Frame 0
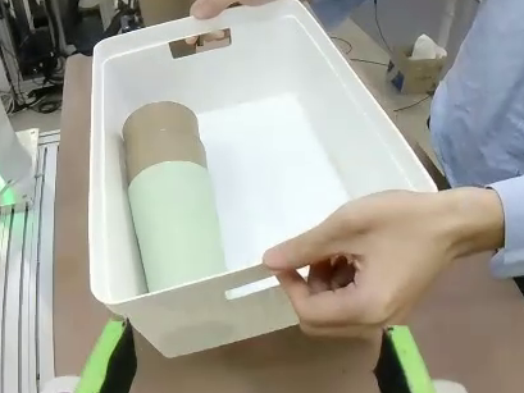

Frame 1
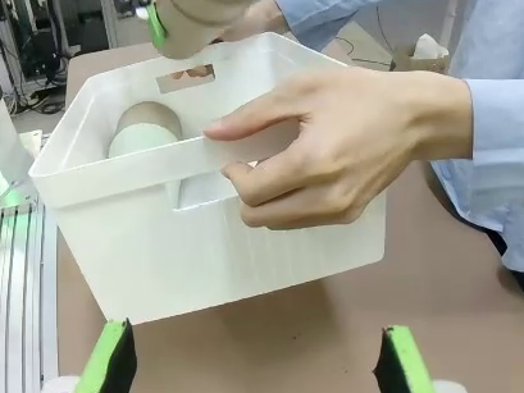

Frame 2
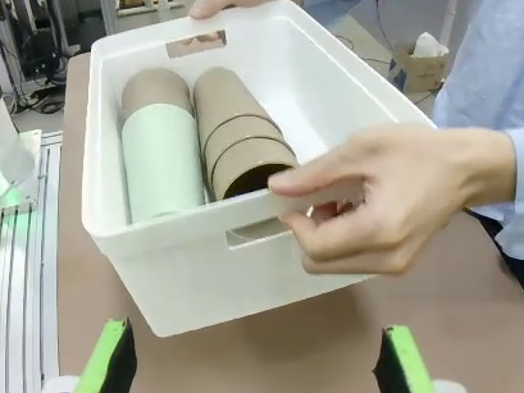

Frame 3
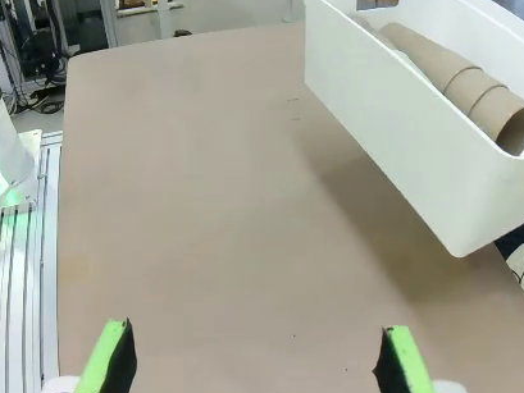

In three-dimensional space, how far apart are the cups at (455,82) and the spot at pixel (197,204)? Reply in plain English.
A string stretched from the cups at (455,82) to the spot at pixel (197,204) would measure 38.7 cm.
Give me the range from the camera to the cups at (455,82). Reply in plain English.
From where the picture was taken, the cups at (455,82) are about 47.6 cm away.
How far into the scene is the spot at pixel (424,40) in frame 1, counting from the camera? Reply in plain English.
The camera depth at the spot at pixel (424,40) in frame 1 is 239.3 cm.
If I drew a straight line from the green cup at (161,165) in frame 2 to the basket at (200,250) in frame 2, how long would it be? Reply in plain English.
From the green cup at (161,165) in frame 2 to the basket at (200,250) in frame 2 it is 12.5 cm.
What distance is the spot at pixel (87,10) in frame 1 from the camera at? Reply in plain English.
The z-distance from the camera to the spot at pixel (87,10) in frame 1 is 260.3 cm.
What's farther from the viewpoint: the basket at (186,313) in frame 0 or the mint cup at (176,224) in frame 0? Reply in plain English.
As for the basket at (186,313) in frame 0 and the mint cup at (176,224) in frame 0, the farther away is the mint cup.
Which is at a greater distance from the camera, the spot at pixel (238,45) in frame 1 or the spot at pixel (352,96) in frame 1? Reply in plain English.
Of the spot at pixel (238,45) in frame 1 and the spot at pixel (352,96) in frame 1, the one farther from the camera is the spot at pixel (238,45) in frame 1.
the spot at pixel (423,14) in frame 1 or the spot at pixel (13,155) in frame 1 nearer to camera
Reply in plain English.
Comparing the spot at pixel (423,14) in frame 1 with the spot at pixel (13,155) in frame 1, the nearer to the camera is the spot at pixel (13,155) in frame 1.
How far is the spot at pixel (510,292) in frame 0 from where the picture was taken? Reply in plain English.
The camera's distance to the spot at pixel (510,292) in frame 0 comes out to 55.6 cm.
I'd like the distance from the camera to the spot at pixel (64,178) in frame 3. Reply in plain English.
The distance between the lens and the spot at pixel (64,178) in frame 3 is 68.6 cm.
